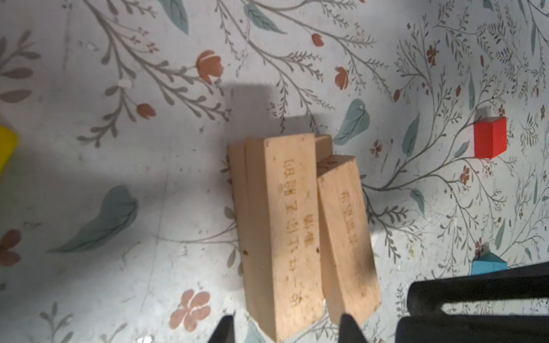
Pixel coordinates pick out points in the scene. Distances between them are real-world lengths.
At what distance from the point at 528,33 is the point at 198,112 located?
387mm

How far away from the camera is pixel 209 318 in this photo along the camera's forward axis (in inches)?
5.51

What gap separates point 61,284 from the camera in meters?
0.108

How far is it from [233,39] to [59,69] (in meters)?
0.064

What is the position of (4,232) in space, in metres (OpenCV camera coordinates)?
(-0.080, 0.017, 0.098)

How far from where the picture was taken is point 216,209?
13.7 cm

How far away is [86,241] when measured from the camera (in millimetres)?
110

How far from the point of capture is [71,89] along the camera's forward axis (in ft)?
0.338

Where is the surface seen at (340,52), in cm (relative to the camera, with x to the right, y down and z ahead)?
(3.7, -6.1, 17.0)

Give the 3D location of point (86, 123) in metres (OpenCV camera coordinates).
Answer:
(-0.062, -0.015, 0.107)

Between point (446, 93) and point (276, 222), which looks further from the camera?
point (446, 93)

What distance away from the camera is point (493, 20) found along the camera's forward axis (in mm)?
276

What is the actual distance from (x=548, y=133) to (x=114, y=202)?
50.1 cm

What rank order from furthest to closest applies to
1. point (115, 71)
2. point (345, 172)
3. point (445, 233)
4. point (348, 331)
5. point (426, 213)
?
point (445, 233), point (426, 213), point (345, 172), point (115, 71), point (348, 331)

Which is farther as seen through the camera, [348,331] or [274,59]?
[274,59]

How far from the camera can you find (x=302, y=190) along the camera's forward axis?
12.5 centimetres

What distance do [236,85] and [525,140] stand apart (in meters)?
0.369

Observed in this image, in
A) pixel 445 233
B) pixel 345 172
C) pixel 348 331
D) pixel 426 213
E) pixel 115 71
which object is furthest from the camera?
pixel 445 233

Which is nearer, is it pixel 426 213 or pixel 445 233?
pixel 426 213

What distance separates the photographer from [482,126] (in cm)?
26.4

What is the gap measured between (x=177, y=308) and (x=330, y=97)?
0.119m

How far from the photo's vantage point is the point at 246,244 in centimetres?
13.7

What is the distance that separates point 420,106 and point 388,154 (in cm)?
4.6
